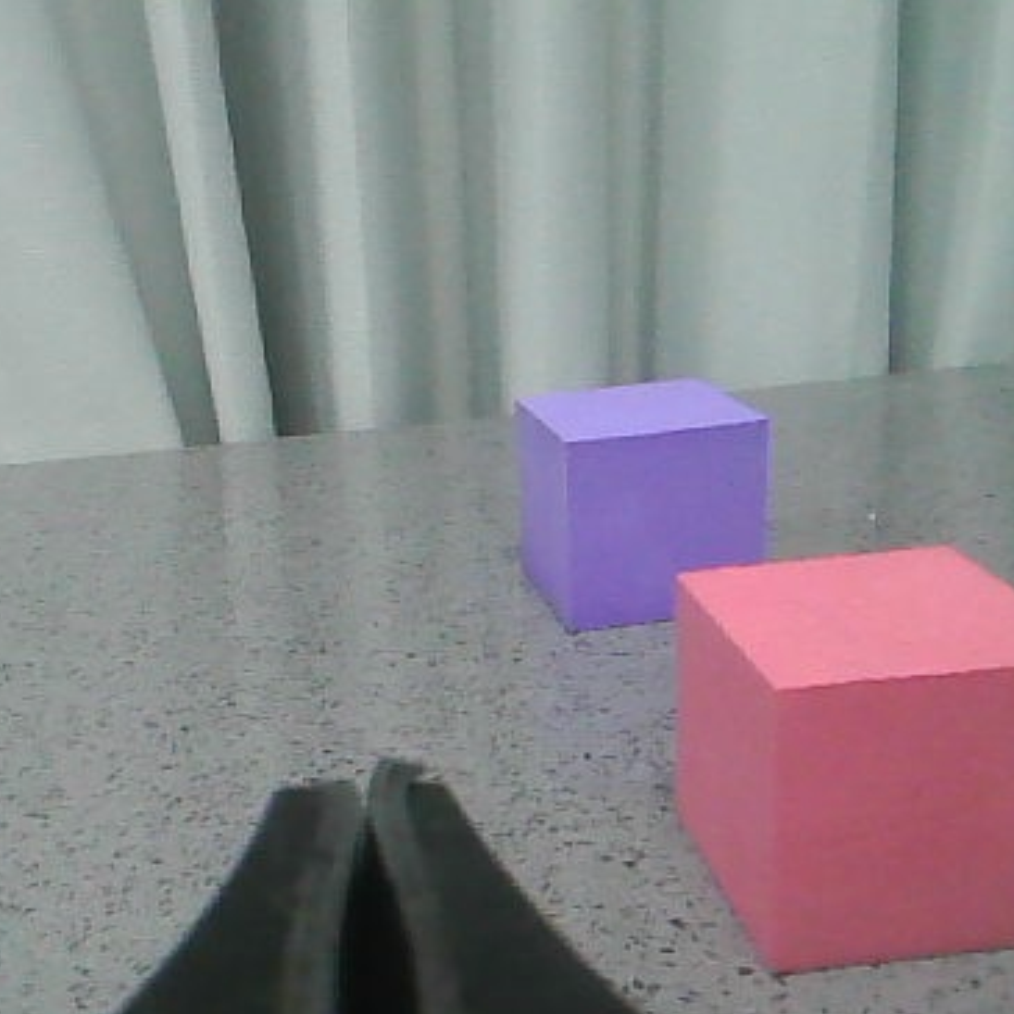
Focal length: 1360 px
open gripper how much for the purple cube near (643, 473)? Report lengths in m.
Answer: 0.076 m
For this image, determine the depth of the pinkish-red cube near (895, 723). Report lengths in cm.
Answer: 23.8 cm
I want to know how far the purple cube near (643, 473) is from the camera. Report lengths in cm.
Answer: 39.5 cm
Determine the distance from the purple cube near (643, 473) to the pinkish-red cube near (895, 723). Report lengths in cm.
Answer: 16.6 cm
